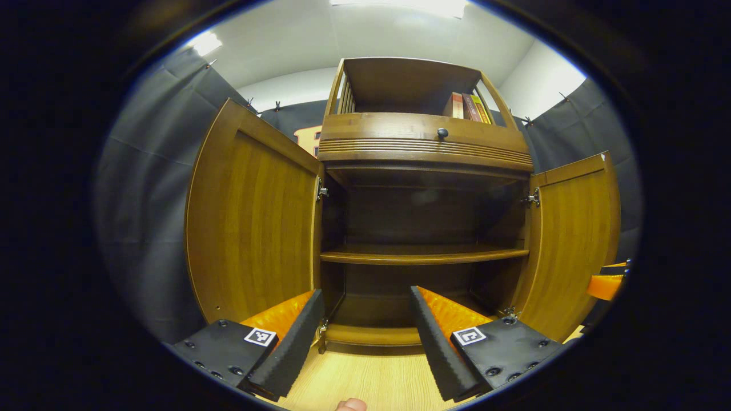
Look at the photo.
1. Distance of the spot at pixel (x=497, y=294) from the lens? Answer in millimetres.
430 mm.
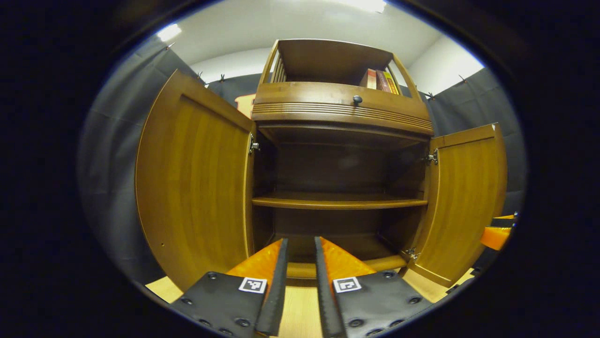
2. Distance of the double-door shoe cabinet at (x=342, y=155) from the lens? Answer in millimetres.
670 mm.
